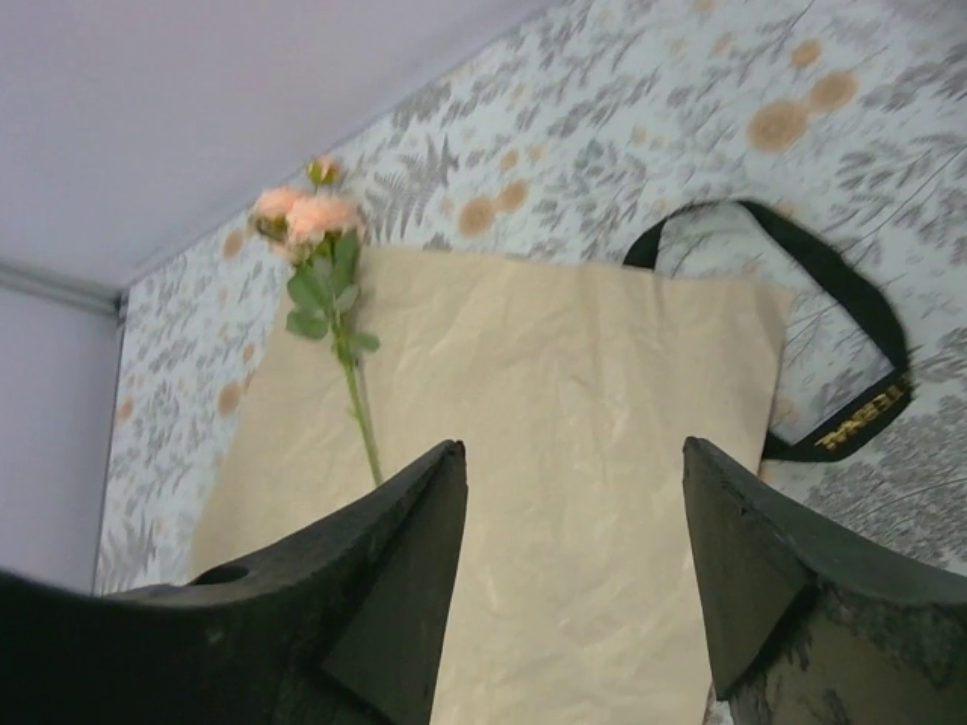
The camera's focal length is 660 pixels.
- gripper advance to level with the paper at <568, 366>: 225 mm
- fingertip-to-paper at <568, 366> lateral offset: Left 6 mm
